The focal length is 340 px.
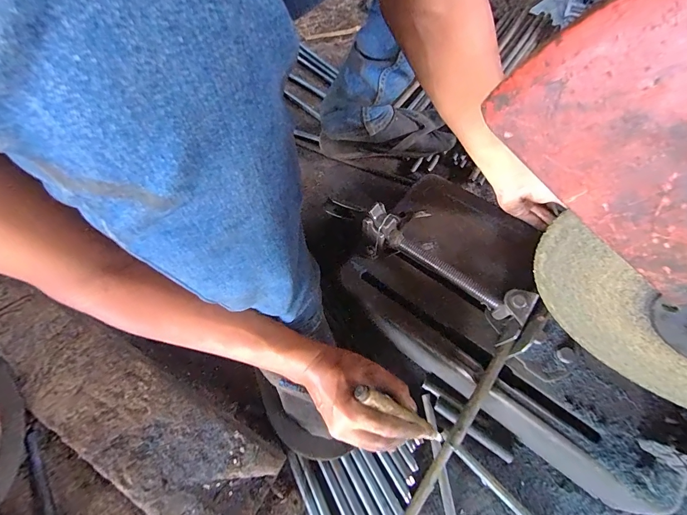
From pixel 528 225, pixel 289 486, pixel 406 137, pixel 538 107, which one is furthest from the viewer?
pixel 406 137

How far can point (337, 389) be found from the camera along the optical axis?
336mm

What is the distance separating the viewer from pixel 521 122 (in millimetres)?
157

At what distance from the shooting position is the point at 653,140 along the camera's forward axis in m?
0.128

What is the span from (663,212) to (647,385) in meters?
0.199

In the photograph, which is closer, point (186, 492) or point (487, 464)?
point (186, 492)

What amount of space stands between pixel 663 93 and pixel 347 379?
0.308m

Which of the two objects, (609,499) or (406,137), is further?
(406,137)

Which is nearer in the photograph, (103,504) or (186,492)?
(186,492)

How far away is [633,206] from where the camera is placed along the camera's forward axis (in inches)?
5.84

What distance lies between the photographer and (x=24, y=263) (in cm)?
23.2

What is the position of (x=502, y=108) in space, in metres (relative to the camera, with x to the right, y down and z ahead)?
(0.075, -0.070, 0.160)

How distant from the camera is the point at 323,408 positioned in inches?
13.60

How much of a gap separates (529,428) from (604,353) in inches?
7.16

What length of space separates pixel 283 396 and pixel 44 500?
32.4 centimetres

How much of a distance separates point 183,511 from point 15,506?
0.747ft

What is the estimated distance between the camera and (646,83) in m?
0.120

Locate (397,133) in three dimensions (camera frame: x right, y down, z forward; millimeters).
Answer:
(99, -226, 615)

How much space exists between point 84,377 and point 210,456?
0.200 m

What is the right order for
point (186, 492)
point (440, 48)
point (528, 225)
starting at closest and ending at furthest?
point (440, 48) → point (186, 492) → point (528, 225)

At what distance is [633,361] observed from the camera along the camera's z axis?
0.835ft

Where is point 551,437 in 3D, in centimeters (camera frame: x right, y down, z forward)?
(23.6, 20.4, 38.3)

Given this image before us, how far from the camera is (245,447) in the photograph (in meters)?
0.400
